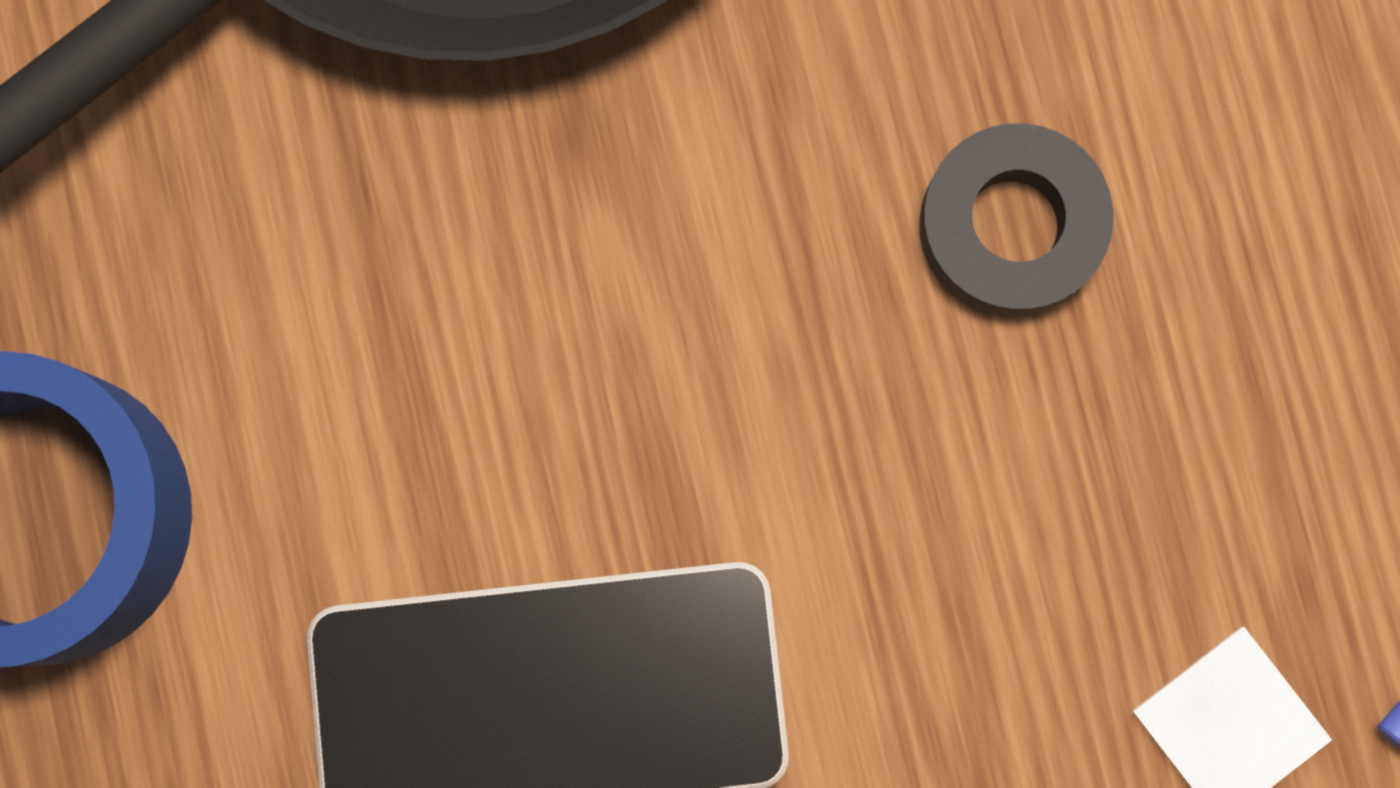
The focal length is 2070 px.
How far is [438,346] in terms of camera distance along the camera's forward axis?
0.720 meters

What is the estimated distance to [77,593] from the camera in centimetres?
66.3

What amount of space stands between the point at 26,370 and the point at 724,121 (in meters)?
0.251

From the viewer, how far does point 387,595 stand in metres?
0.711

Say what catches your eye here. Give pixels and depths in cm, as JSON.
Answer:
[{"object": "phone", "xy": [555, 685], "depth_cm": 69.8}]

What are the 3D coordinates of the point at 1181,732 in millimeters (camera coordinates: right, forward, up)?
(163, 699, -114)

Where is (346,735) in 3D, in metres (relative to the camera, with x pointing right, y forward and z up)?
(-0.119, 0.697, -0.115)

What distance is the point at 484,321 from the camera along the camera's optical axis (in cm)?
72.1

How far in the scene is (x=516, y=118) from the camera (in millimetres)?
729

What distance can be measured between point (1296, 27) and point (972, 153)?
0.129m

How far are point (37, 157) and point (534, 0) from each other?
0.184m

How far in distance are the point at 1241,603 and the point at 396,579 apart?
0.951 ft

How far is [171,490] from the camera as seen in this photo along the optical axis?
0.689 m

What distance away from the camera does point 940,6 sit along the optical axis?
733 mm

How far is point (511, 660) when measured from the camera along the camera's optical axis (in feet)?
2.295
